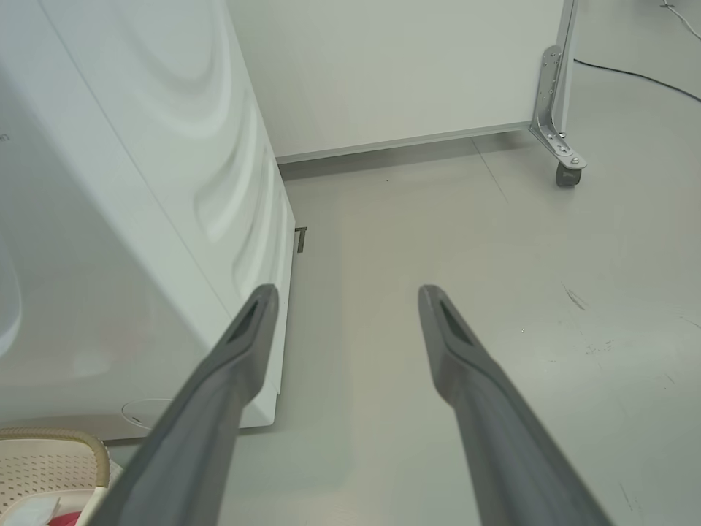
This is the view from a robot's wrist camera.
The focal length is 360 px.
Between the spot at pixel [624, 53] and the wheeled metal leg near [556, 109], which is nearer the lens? wheeled metal leg near [556, 109]
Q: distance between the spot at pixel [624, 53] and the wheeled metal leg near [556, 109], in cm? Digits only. 80.5
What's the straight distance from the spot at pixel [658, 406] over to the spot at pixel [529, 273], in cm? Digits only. 26.2
